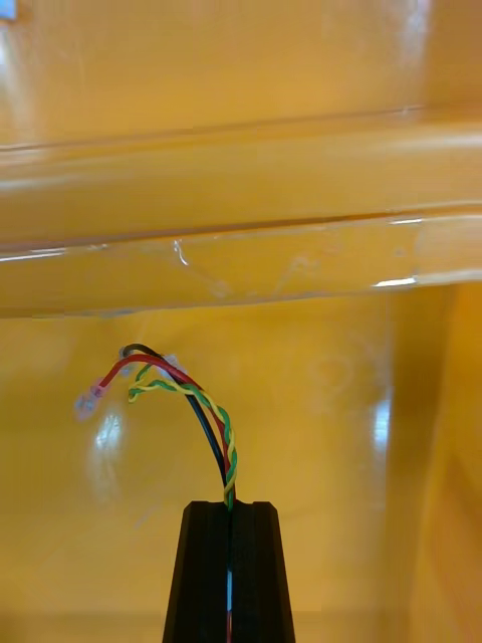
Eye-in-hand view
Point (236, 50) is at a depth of 12.1cm.
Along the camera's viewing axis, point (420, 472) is 19.0cm out.
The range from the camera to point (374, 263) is 8.2cm.
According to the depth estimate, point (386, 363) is 16.5cm from the camera.
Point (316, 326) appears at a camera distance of 15.9cm.
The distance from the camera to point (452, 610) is 18.2cm.
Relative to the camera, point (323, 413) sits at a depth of 17.7cm.
